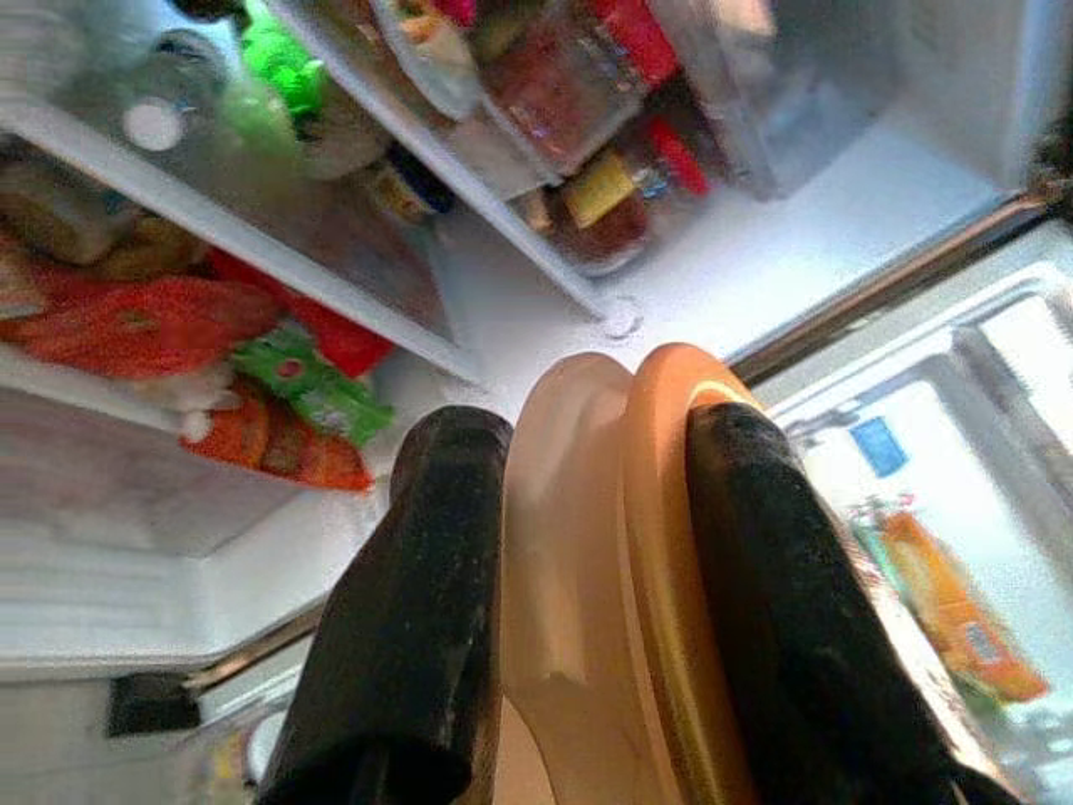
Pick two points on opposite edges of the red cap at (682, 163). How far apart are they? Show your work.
True span ≈ 7.8 cm
Edges: (652, 122), (705, 193)
Span in the image = sqrt((705 - 652)^2 + (193 - 122)^2) = 89 px
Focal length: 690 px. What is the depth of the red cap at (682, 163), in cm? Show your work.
Distance = focal length * true span / span in the image = 690 * 7.8 / 89 = 60.5 cm
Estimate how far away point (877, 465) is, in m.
0.54
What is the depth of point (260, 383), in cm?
65.6
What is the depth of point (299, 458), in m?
0.71
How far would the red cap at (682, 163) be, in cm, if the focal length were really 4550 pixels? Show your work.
Distance = focal length * true span / span in the image = 4550 * 7.8 / 89 = 398.8 cm
